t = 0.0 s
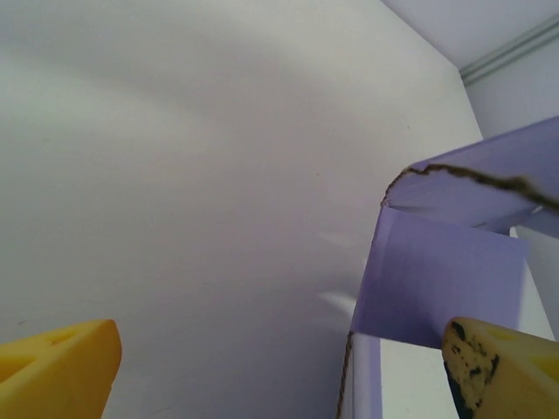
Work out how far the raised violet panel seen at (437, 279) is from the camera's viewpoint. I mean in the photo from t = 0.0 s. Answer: 11.5 cm
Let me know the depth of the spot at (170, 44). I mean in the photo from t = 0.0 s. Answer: 21.6 cm
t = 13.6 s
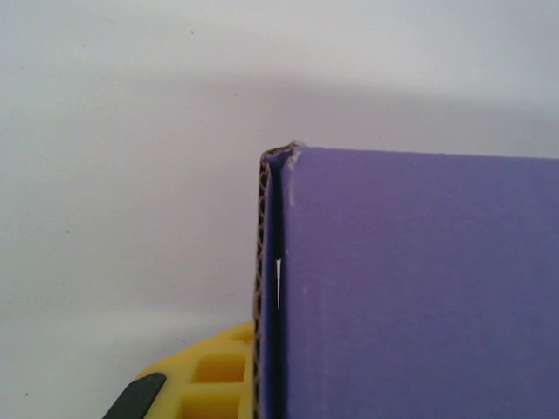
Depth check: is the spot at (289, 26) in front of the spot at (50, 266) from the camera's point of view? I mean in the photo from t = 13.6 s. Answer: No
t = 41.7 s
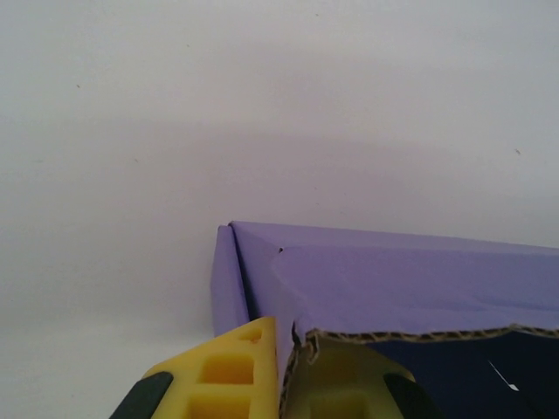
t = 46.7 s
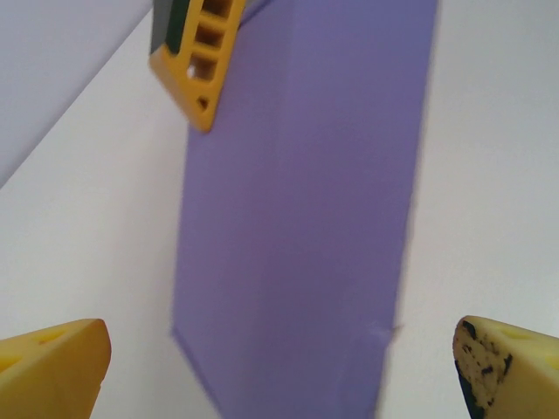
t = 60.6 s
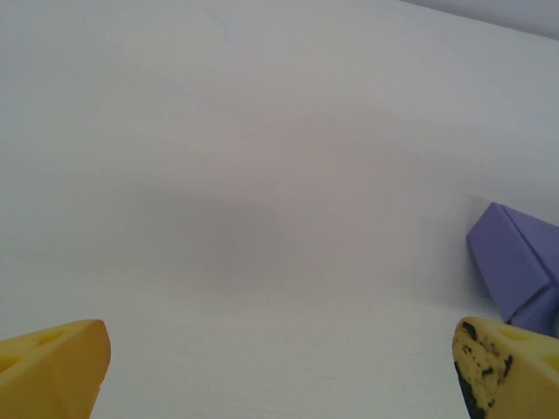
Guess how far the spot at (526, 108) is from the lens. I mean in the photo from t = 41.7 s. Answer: 31.9 cm
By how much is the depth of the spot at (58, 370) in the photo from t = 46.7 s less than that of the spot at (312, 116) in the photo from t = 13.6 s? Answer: 17.3 cm
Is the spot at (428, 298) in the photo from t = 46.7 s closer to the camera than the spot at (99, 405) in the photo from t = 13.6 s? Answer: No
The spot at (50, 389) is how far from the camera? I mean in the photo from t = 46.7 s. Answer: 7.5 cm
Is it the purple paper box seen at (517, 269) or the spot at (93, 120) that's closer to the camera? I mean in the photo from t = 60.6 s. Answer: The purple paper box seen at (517, 269)
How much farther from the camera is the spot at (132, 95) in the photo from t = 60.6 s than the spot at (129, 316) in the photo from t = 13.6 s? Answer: 13.8 cm
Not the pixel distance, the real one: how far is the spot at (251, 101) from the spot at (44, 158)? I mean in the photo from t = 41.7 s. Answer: 12.9 cm
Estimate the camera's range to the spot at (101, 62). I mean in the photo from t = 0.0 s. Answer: 18.0 cm
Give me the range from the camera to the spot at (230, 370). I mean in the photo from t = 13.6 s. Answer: 7.2 cm
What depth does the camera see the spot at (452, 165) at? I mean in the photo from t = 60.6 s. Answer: 34.0 cm
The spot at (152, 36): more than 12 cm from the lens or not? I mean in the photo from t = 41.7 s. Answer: Yes
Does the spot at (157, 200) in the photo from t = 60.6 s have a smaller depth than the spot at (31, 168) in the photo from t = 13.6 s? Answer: No
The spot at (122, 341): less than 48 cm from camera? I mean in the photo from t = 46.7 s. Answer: Yes
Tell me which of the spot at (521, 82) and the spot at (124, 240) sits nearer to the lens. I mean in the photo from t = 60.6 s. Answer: The spot at (124, 240)
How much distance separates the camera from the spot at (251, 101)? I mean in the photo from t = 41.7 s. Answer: 23.6 cm
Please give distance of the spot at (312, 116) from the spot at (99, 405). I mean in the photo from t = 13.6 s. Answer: 21.5 cm
